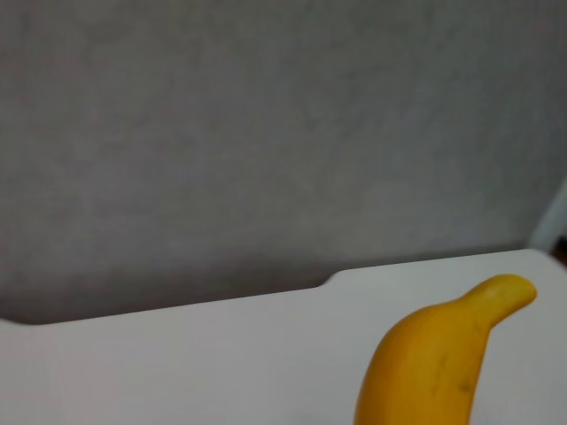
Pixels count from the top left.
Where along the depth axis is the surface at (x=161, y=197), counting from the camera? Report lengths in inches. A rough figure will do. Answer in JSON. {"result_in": 19}
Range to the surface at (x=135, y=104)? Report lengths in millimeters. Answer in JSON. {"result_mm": 424}
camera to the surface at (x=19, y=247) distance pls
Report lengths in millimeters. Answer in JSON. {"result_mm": 456}
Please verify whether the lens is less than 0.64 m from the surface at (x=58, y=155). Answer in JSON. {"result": true}
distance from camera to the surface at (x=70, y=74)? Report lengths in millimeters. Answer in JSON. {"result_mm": 389}
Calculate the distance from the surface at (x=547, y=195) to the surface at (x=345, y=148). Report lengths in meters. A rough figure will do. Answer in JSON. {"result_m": 0.38}
